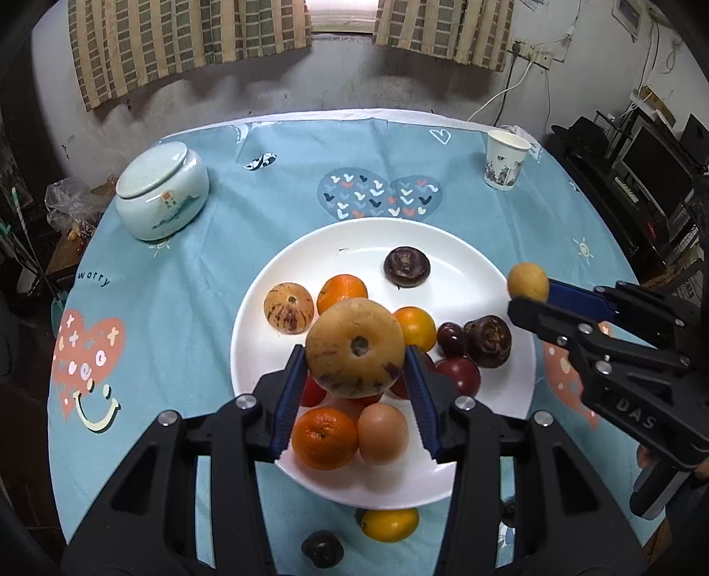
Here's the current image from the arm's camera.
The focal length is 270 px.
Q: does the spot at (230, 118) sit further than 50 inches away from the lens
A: no
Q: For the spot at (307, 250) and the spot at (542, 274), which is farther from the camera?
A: the spot at (307, 250)
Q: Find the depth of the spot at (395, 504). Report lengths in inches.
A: ~5.3 inches
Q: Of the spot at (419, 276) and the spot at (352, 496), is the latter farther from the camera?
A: no
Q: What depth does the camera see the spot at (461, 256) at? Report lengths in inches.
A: ~10.1 inches
